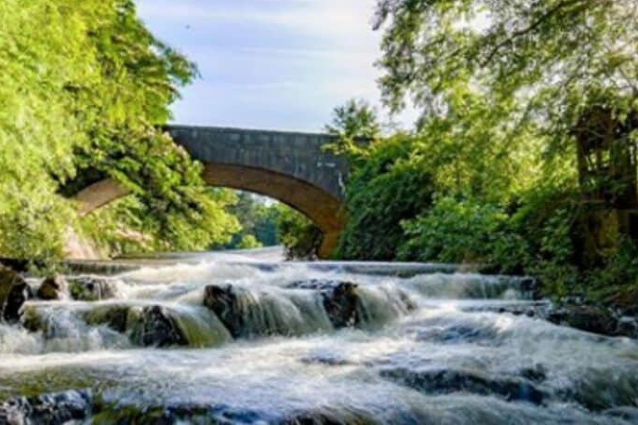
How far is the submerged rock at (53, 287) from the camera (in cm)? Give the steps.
Edges: (36, 290), (67, 289)
Actual span ≈ 28.0 cm
Span in pixels = √((67 - 36)² + (290 - 289)²) = 31 px
Focal length ≈ 650 px
Distance from the camera = focal length · actual span / span in pixels = 650 · 28.0 / 31 = 587.1 cm
